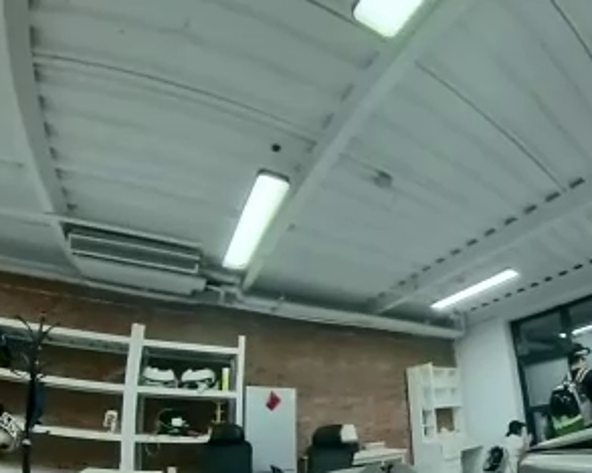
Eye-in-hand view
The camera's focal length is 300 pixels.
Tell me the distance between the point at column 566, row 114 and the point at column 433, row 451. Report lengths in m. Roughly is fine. 4.2 m.
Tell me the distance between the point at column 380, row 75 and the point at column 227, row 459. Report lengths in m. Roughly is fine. 2.9 m.
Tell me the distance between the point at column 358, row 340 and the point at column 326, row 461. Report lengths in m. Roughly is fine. 2.4 m.
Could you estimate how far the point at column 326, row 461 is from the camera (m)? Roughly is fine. 1.9 m.
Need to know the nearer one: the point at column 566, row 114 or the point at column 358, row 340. The point at column 566, row 114.
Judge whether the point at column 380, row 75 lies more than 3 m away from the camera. No.
